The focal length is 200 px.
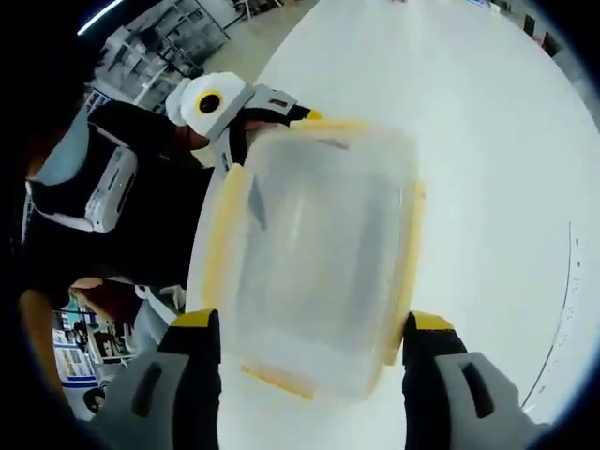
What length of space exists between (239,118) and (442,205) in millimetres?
233

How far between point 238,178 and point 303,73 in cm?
25.2

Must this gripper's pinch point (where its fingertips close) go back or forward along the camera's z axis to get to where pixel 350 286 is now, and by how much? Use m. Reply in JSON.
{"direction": "forward", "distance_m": 0.046}

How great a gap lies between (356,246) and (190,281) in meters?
0.243

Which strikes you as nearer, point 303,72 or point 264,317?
point 264,317

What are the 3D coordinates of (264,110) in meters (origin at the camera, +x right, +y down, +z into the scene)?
(-0.047, -0.121, 0.172)

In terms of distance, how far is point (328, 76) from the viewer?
0.780 feet

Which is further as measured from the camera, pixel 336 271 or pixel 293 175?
pixel 293 175

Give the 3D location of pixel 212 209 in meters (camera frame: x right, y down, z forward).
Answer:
(-0.142, -0.027, 0.259)

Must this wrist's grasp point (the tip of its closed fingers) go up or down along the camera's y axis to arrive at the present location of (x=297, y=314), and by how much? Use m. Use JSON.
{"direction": "down", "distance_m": 0.030}

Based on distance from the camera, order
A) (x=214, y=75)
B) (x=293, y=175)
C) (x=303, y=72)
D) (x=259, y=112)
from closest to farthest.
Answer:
(x=214, y=75) < (x=259, y=112) < (x=293, y=175) < (x=303, y=72)

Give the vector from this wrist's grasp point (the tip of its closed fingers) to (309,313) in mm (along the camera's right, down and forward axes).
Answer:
(-12, 27, 52)

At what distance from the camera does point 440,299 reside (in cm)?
14.4

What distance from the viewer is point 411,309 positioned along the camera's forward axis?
0.152 metres

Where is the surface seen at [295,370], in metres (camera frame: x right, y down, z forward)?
(-0.016, 0.151, 0.171)

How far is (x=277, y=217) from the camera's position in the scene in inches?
8.34

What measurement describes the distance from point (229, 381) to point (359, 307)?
206 mm

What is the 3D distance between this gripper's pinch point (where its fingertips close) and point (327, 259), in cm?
6.4

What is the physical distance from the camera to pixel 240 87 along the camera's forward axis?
0.507 ft

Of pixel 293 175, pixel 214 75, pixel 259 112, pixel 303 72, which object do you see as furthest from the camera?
pixel 303 72

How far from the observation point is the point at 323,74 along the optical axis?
0.242 m

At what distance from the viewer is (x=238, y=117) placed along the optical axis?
18.7 centimetres

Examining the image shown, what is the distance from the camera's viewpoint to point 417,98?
0.187m

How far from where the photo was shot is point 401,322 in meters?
0.095

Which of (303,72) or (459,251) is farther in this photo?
(303,72)

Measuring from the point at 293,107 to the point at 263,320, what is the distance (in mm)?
220

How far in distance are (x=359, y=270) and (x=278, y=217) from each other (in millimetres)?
100
